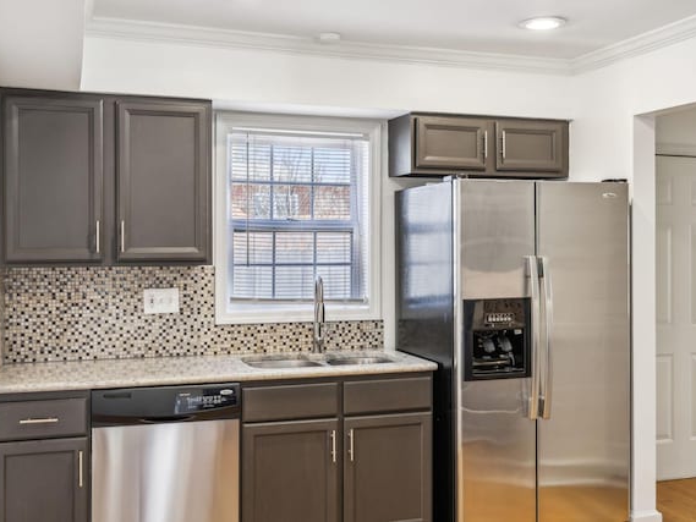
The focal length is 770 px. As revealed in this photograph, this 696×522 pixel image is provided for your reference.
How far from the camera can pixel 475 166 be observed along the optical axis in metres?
4.07

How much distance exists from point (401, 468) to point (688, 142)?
2.72m

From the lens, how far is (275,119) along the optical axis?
4082mm

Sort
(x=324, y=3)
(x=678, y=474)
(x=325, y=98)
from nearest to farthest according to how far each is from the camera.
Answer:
(x=324, y=3)
(x=325, y=98)
(x=678, y=474)

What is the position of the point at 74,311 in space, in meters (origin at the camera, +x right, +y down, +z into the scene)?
(-1.34, 0.25, 3.77)

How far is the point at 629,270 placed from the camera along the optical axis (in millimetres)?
3941

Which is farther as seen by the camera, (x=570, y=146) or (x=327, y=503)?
(x=570, y=146)

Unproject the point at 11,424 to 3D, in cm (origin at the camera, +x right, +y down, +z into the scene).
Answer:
(-136, 66, 311)

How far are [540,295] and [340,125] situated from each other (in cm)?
141

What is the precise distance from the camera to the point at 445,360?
3.72m

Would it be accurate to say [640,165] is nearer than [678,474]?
Yes

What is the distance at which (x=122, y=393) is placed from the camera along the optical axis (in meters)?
3.23

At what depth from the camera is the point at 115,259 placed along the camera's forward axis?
3524 millimetres

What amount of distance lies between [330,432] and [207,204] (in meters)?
1.21

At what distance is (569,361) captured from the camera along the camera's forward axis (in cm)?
378

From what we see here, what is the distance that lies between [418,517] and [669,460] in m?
1.96

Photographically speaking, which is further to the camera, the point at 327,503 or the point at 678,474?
the point at 678,474

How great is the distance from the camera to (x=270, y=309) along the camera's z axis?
4.12 m

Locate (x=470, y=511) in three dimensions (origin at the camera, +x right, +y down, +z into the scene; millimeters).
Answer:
(577, 1184, 3653)

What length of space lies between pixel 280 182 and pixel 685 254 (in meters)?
2.57

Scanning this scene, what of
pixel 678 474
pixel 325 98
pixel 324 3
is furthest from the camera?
pixel 678 474

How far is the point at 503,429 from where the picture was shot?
370 centimetres

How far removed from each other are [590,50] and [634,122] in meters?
0.46
